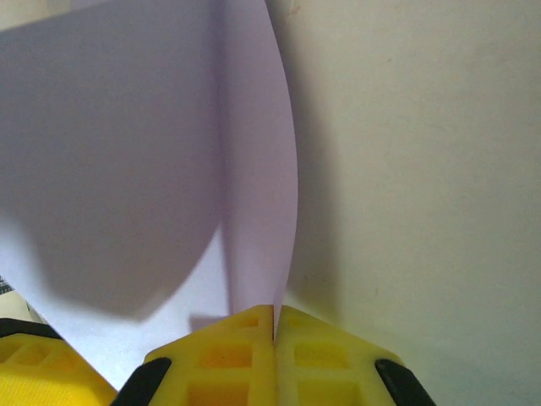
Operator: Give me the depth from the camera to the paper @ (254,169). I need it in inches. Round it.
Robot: 4
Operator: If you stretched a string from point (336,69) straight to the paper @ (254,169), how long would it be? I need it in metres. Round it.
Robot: 0.03
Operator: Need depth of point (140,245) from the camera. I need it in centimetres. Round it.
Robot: 12
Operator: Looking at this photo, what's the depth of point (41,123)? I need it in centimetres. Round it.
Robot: 13
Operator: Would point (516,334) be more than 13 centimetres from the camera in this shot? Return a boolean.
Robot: False
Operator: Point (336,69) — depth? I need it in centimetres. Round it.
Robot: 7
